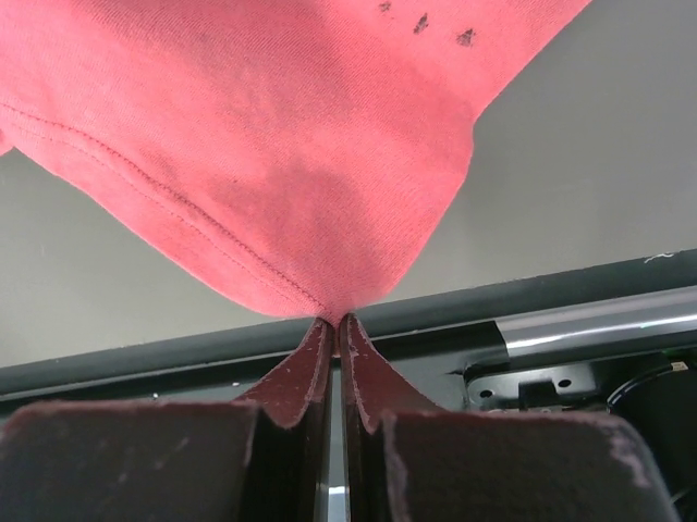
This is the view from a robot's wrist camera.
Q: Could you estimate how far the surface at <259, 295> is from the camera?
[A] 0.270 metres
[B] 0.091 metres
[C] 0.156 metres
[D] 0.053 metres
A: C
Q: Which object has the greater depth, the surface at <548, 299> or the surface at <2, 214>?
[A] the surface at <2, 214>
[B] the surface at <548, 299>
A: B
Q: I'd like the distance from the camera to the surface at <601, 241>.
[A] 0.183 metres
[B] 0.086 metres
A: A
Q: Estimate the depth separation of the surface at <680, 272> relative to the surface at <637, 110>.
[A] 0.048 metres
[B] 0.097 metres
[C] 0.194 metres
[D] 0.390 metres
A: A
Q: How far off is the surface at <129, 483> from whoever took this picture?
[A] 0.031 metres
[B] 0.016 metres
A: A
